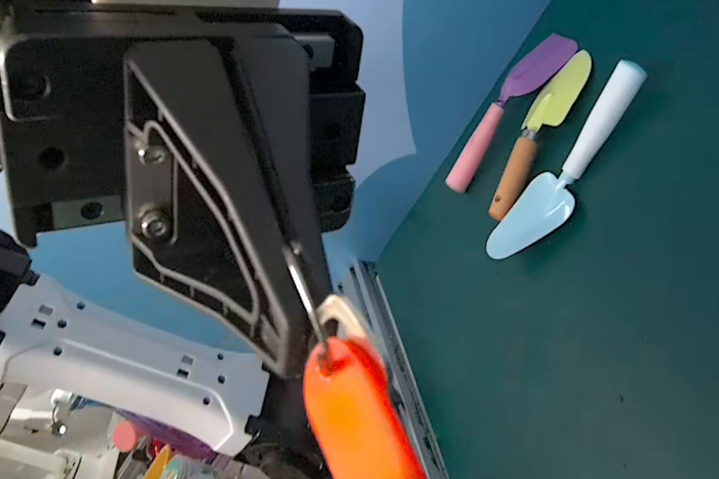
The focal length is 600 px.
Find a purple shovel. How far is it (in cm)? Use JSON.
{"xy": [539, 66], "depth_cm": 66.9}
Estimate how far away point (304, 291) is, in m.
0.122
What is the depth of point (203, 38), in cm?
15.0
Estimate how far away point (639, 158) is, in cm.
48.7
